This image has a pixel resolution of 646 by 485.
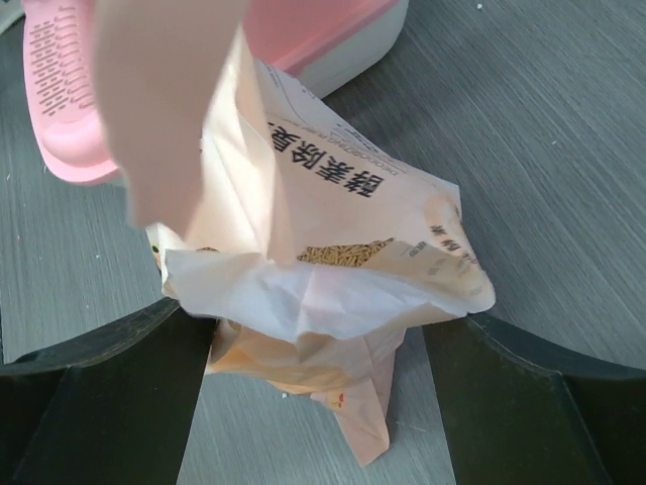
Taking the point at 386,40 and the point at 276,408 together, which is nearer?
the point at 276,408

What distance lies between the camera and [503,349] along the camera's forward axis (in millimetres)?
84

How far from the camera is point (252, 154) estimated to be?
10.6 centimetres

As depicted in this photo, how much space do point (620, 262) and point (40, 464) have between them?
308 millimetres

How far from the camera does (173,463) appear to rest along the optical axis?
110 millimetres

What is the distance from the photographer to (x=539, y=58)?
31.3 cm

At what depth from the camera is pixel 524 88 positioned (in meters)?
0.309

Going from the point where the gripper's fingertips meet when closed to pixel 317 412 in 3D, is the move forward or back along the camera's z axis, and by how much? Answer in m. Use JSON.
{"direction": "forward", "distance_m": 0.137}

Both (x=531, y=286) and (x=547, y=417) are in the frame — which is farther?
(x=531, y=286)

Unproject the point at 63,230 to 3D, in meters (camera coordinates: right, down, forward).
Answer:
(-0.277, -0.012, 0.415)

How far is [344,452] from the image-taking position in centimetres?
27.3

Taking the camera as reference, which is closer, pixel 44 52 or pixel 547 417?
pixel 547 417

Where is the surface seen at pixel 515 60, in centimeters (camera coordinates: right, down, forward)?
(15.5, -14.8, 31.8)

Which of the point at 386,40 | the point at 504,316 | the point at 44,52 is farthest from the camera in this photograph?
the point at 44,52

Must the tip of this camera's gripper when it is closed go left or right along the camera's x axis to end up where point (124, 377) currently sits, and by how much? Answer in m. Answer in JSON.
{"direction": "left", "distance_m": 0.039}

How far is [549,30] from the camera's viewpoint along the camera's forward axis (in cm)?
31.7

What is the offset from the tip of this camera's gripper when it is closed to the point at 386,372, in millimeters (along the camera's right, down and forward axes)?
(43, 67, 110)

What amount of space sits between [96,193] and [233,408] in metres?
0.273

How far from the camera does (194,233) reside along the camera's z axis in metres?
0.111

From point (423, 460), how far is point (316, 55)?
0.287 meters

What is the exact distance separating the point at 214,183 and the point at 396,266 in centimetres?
5.5

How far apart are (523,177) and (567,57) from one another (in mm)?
107

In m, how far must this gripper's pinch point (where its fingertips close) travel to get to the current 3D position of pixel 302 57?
0.197

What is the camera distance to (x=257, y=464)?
28.8 centimetres

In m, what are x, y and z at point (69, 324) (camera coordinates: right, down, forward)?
(-0.246, 0.080, 0.377)

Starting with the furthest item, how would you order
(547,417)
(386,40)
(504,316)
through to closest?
(386,40), (504,316), (547,417)

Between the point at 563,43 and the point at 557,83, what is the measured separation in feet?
0.121
